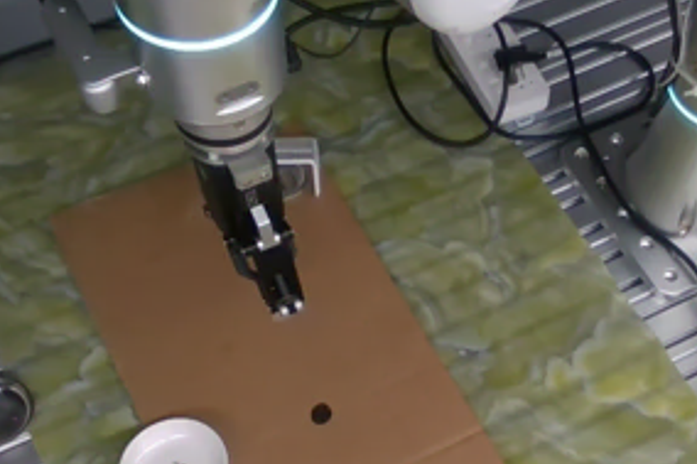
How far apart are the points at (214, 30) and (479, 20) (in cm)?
16.0
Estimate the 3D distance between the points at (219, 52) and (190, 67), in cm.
2.5
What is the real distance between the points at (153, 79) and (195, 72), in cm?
4.2
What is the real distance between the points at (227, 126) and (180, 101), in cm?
3.4
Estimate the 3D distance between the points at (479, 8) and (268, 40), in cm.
15.1
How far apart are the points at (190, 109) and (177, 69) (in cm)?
3.2
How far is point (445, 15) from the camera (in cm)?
64.7
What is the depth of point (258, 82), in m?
0.738
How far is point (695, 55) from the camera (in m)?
1.047
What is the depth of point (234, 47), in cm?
70.5
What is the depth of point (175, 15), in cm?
66.7
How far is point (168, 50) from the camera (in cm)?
70.9
